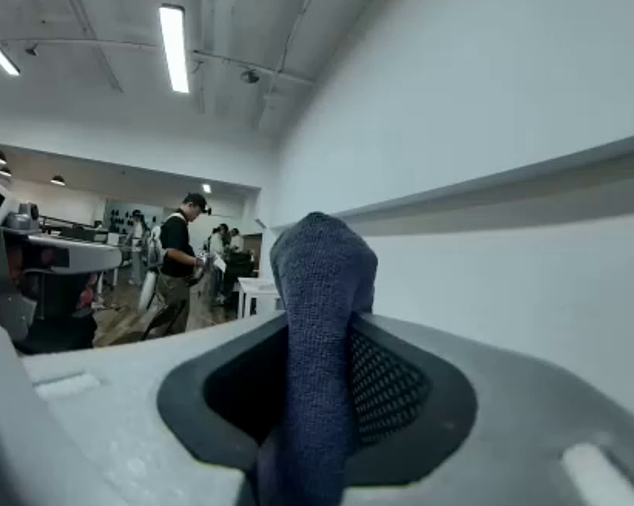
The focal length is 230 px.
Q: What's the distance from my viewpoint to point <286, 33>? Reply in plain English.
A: Along the camera's viewing axis, point <286, 33> is 60.8in out.
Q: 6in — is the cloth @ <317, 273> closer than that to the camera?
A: Yes
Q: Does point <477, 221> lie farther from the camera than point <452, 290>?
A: No
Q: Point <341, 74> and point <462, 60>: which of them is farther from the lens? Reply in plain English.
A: Of point <341, 74> and point <462, 60>, the one with the larger depth is point <341, 74>.
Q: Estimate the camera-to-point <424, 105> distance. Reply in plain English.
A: From the lens, point <424, 105> is about 30.8in away.
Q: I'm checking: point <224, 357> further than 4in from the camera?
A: No
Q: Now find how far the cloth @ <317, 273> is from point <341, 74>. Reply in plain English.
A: As the crow flies, point <341, 74> to the cloth @ <317, 273> is 78.5in.
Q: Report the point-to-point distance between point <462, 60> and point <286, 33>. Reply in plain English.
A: Going straight from point <462, 60> to point <286, 33> covers 72.5in.
